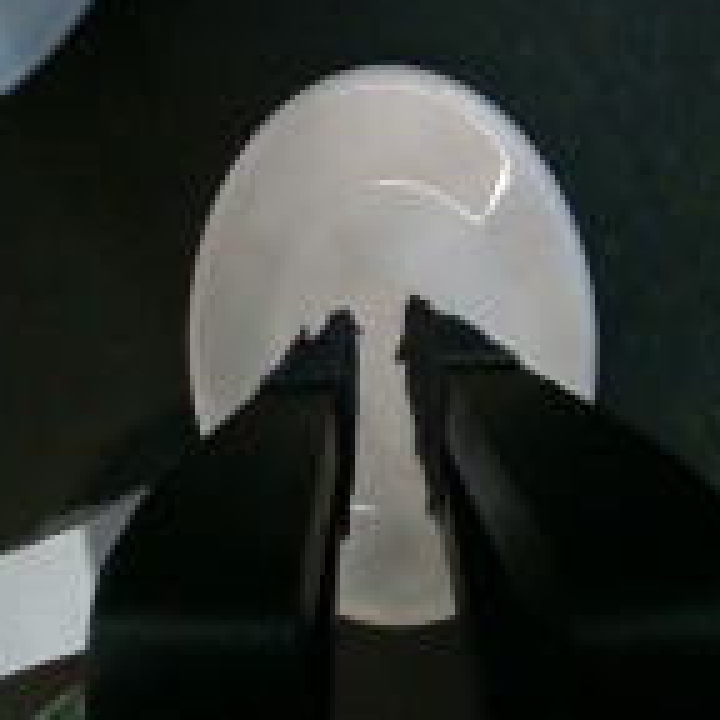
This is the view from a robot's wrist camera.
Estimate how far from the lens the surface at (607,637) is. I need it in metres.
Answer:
0.073 metres from the camera.
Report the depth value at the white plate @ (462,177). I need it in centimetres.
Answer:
Somewhere near 19.0 centimetres.
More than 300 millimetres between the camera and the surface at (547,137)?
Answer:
no
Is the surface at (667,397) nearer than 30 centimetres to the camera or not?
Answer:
yes
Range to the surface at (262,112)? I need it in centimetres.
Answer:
That's 21.3 centimetres.
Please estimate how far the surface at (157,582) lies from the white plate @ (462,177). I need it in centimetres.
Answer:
13.3 centimetres
